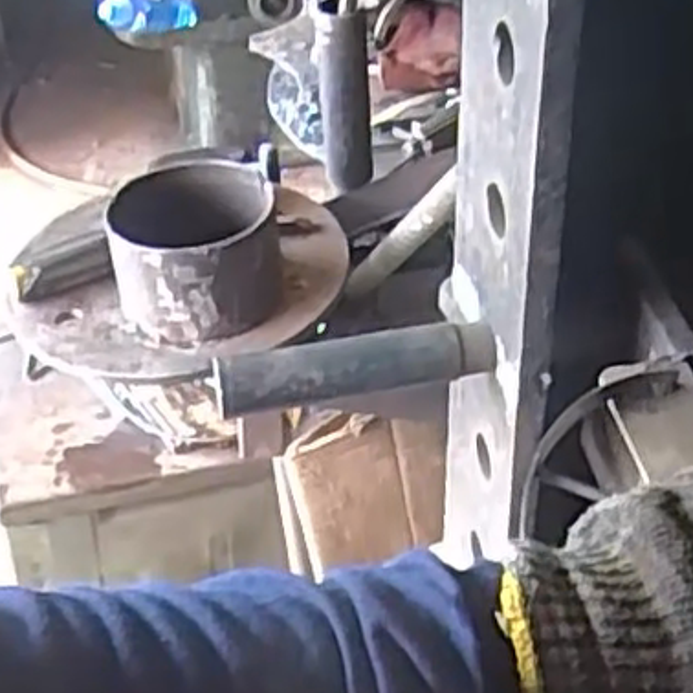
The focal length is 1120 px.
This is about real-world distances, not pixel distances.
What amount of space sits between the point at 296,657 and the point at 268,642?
0.010m

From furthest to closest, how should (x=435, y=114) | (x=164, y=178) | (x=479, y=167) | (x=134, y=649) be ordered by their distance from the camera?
1. (x=435, y=114)
2. (x=164, y=178)
3. (x=479, y=167)
4. (x=134, y=649)

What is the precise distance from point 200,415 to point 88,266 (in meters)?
0.368

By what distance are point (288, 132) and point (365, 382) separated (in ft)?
1.761

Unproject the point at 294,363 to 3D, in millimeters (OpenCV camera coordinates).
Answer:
(-28, 8, 633)

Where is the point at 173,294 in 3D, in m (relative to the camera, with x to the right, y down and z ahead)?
(-0.112, -0.036, 0.758)

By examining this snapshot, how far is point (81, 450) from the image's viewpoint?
1198 mm

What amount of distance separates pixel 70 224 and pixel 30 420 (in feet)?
1.342

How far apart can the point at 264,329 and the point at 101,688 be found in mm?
453

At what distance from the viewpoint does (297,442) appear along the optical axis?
1079 mm

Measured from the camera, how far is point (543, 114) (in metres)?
0.509

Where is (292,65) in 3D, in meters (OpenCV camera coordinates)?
(-0.058, -0.303, 1.193)

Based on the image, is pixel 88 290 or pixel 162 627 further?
pixel 88 290

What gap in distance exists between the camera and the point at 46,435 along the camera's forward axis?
3.972ft

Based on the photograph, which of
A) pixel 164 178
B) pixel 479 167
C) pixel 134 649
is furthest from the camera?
pixel 164 178

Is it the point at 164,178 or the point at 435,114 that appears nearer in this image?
the point at 164,178

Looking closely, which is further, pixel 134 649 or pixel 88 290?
pixel 88 290

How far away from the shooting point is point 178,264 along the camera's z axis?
29.15 inches

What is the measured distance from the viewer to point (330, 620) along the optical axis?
0.379 meters

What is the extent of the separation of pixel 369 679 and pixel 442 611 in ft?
0.105

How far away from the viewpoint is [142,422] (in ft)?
3.989

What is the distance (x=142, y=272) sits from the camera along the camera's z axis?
75.5cm

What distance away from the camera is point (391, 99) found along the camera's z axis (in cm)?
110.0
